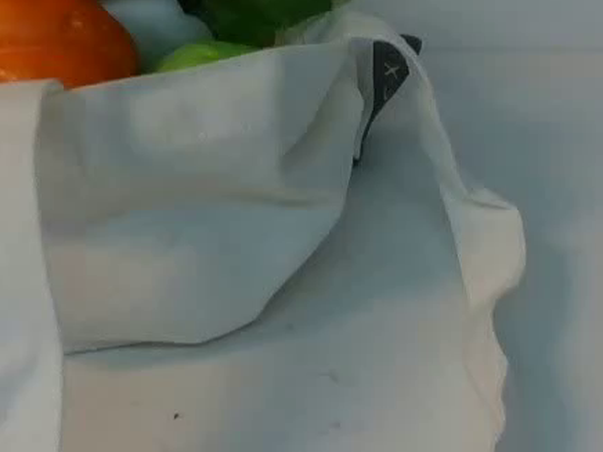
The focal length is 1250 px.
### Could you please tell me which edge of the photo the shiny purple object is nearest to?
It's orange, not purple; top-left corner.

### Out of pixel (213, 136) and pixel (516, 295), which is closer in?
pixel (213, 136)

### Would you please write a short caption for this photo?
Crumpled pale fabric with a dark tag

### How far does the point at pixel (156, 203) lie from the point of view of this shot?
35.6 cm

### how much behind pixel (316, 165) is pixel (462, 4)
19.0 cm

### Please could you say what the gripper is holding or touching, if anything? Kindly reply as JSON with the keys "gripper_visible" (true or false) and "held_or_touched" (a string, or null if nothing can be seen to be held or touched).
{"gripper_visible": false, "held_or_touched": null}

### Please tell me the depth of pixel (4, 319) as seen from the camera.
29.2 cm

